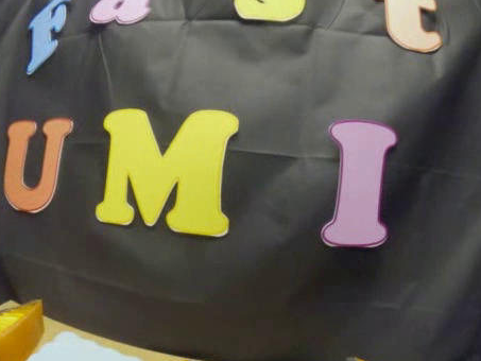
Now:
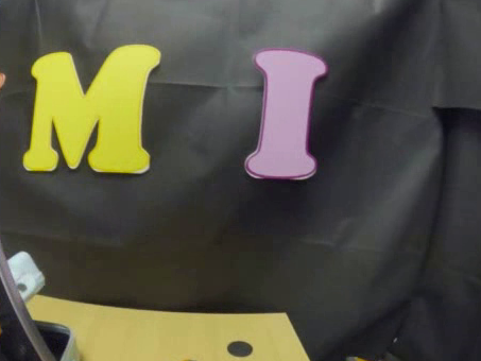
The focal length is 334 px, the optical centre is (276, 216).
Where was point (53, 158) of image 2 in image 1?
[129, 213]
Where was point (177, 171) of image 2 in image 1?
[255, 236]
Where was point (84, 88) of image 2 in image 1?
[161, 149]
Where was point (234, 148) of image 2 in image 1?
[310, 216]
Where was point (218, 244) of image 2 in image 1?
[289, 305]
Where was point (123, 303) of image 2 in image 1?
[191, 354]
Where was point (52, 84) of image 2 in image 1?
[127, 140]
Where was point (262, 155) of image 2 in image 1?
[338, 224]
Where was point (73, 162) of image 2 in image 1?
[150, 220]
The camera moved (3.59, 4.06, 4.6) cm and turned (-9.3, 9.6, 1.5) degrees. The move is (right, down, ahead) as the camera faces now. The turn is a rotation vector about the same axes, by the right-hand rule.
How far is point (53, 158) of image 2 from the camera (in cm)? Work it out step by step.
Match in image 1: (129, 213)
Lens distortion: too large to triangulate
Depth by eye ≈ 62.3 cm
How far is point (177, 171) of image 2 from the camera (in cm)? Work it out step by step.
Match in image 1: (255, 236)
Lens distortion: too large to triangulate
Depth by eye ≈ 67.1 cm
